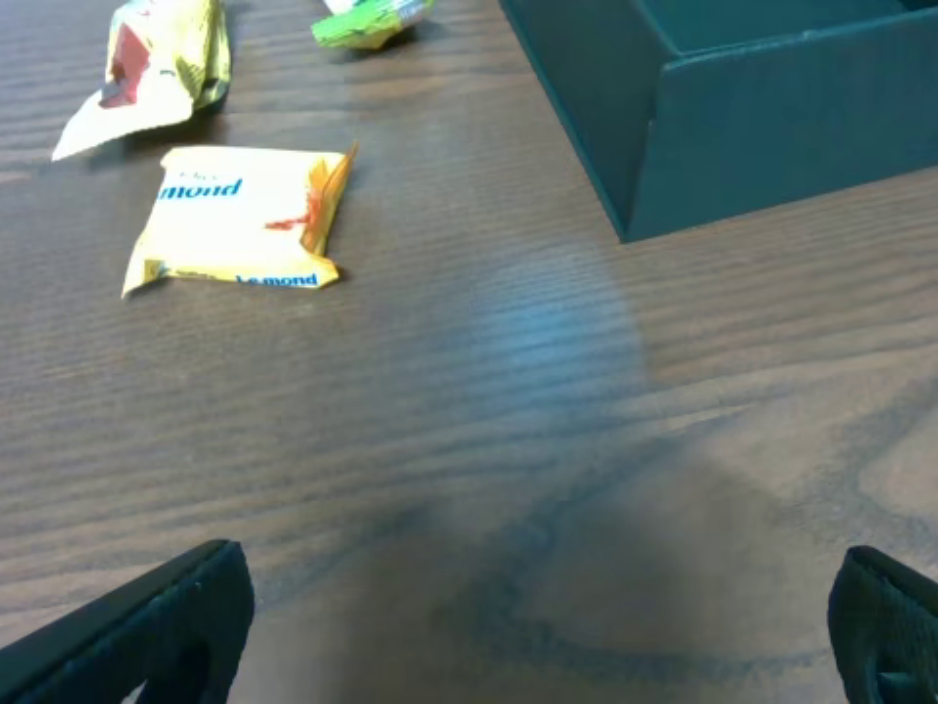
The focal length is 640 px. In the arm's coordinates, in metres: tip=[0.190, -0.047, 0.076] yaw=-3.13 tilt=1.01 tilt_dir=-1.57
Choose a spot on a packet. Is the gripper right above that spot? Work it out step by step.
Packet: pixel (243, 214)
Where the gripper would land: (527, 651)
Gap right in the image: about -0.099 m
Gap up in the image: about 0.132 m
Image right, in the arm's axes = (cos(yaw), sin(yaw)) = (cos(-3.13), sin(-3.13)) = (-1.000, -0.012)
Image up, in the arm's axes = (-sin(yaw), cos(yaw)) = (0.012, -1.000)
Move = gap right * image right + gap up * image up = -0.099 * (-1.000, -0.012) + 0.132 * (0.012, -1.000) = (0.101, -0.131) m
New position = tip + move = (0.190, -0.047) + (0.101, -0.131) = (0.291, -0.178) m
Distance to move = sqrt(0.101^2 + (-0.131)^2) = 0.165 m
Lined up (within 0.02 m)? 0.165 >= 0.02, so no
